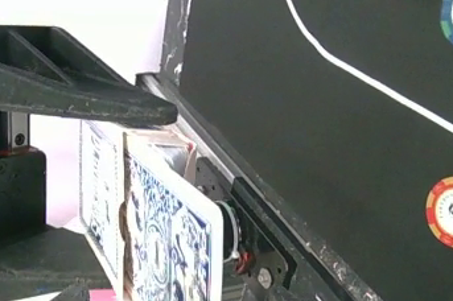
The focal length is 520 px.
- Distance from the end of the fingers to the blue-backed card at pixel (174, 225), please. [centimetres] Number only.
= 2.0
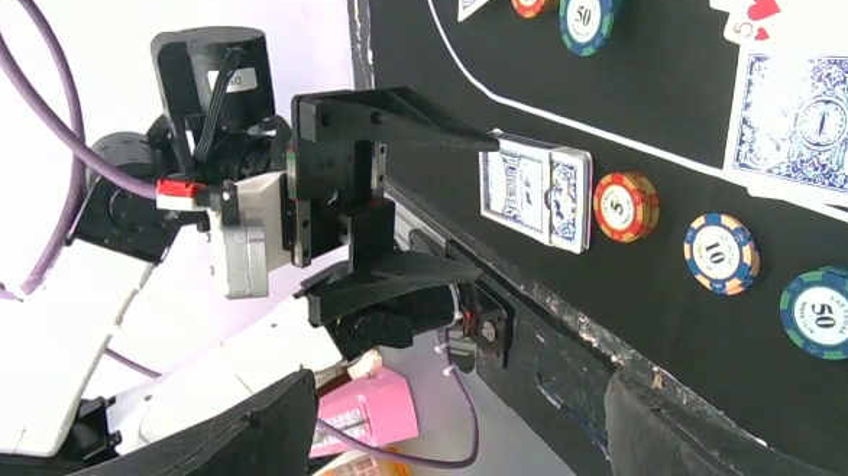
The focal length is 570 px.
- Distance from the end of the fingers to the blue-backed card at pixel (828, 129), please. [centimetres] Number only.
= 20.0
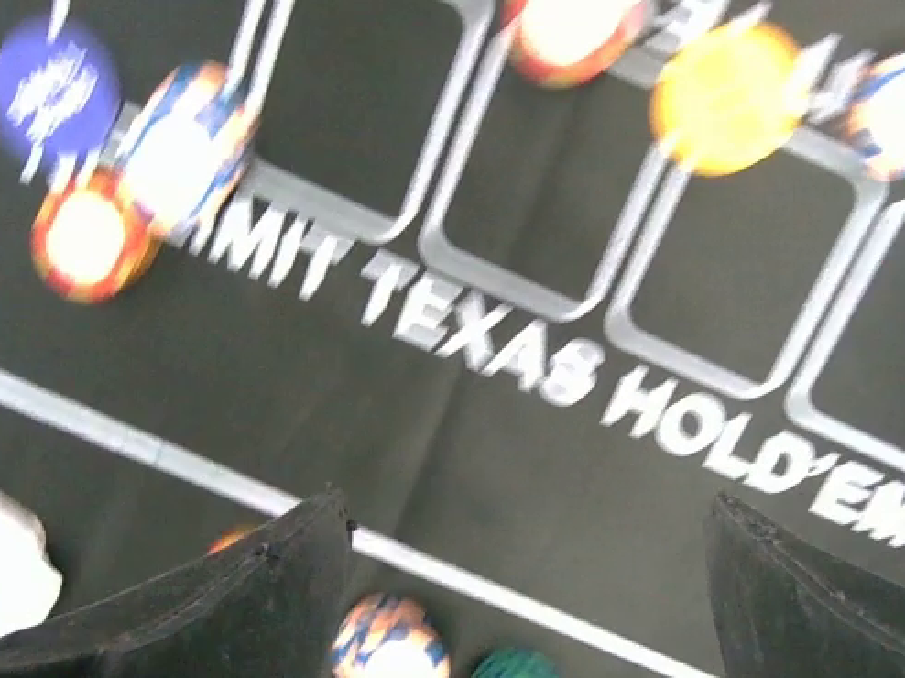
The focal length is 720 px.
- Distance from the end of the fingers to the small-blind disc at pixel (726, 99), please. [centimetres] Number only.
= 18.4
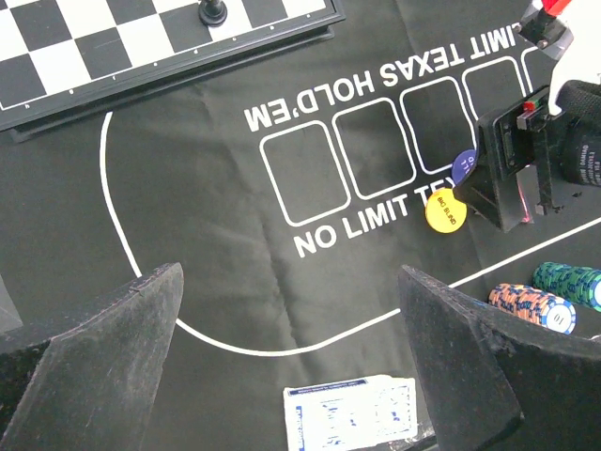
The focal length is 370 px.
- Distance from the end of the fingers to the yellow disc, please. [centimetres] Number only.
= 30.2
